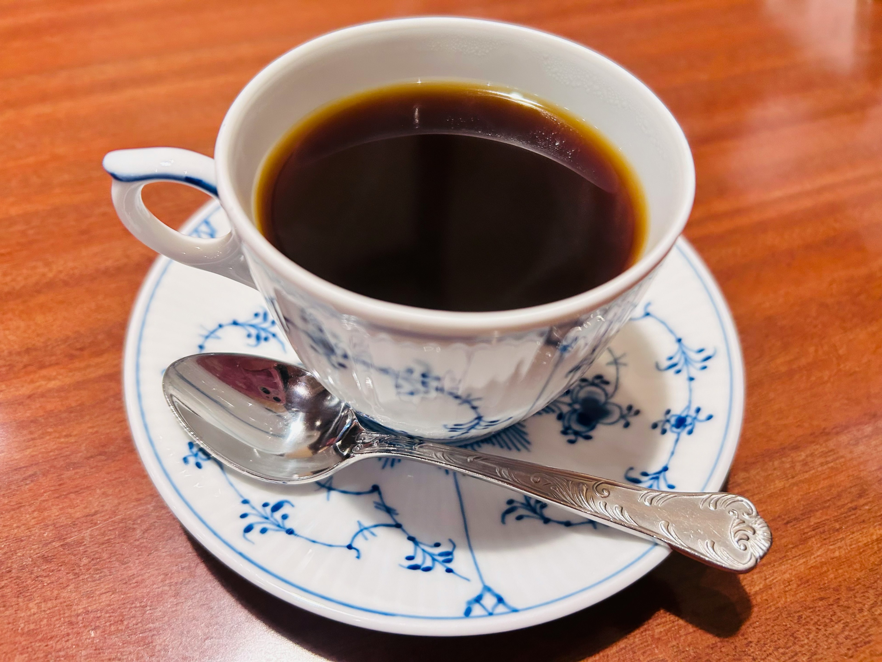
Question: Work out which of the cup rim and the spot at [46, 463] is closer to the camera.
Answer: The cup rim

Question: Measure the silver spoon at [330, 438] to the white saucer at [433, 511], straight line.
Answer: 2.9 centimetres

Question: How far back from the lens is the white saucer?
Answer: 19.4 centimetres

